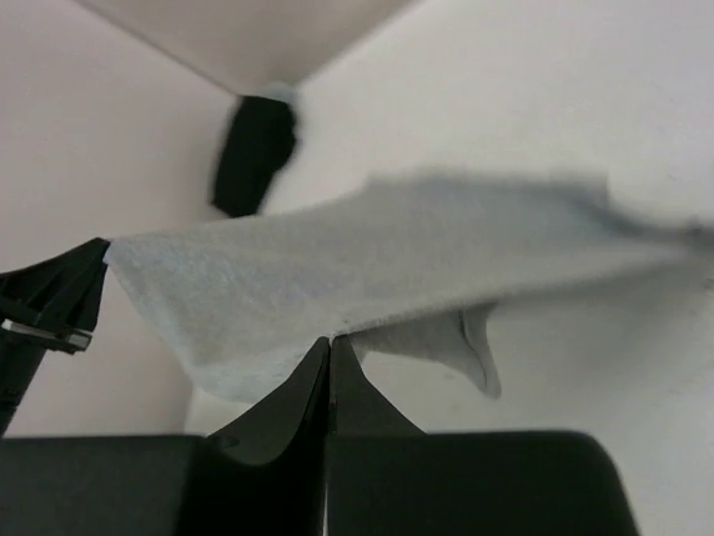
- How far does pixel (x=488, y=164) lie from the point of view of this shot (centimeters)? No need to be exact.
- 46 cm
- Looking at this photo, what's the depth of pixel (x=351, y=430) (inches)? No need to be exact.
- 3 in
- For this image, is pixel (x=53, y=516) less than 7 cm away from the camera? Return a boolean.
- true
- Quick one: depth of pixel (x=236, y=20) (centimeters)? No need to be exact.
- 79 cm
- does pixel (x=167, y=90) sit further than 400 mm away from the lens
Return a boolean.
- true
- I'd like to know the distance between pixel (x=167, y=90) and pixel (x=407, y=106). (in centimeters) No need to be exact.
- 55 cm
